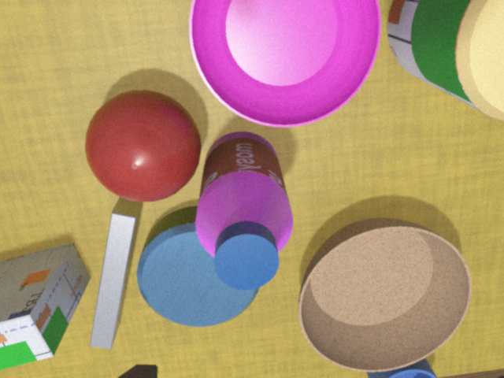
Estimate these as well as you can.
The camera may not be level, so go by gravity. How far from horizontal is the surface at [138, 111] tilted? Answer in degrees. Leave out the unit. 52
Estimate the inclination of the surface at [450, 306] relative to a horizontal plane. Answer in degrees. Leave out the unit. 74
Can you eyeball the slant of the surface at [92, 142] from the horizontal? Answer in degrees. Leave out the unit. 52
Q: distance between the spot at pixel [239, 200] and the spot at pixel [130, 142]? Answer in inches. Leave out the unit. 2.7
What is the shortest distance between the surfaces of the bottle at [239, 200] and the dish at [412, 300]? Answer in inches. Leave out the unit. 1.9
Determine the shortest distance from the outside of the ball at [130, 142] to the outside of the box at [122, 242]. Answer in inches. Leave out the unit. 0.7
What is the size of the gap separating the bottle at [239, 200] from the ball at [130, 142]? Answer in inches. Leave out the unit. 0.2
